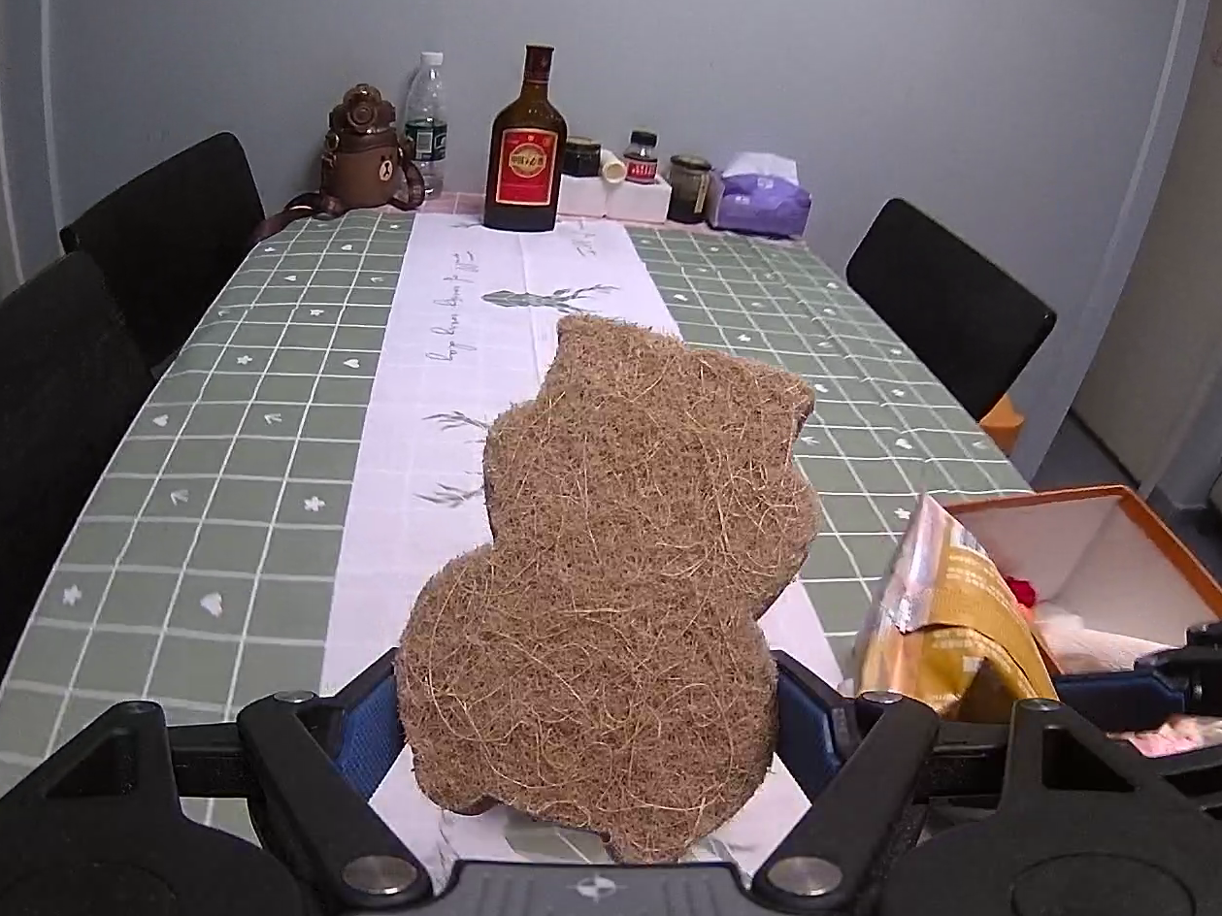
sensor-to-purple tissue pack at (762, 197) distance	1024 mm
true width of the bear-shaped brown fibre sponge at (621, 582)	61 mm
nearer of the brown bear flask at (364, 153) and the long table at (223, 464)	the long table
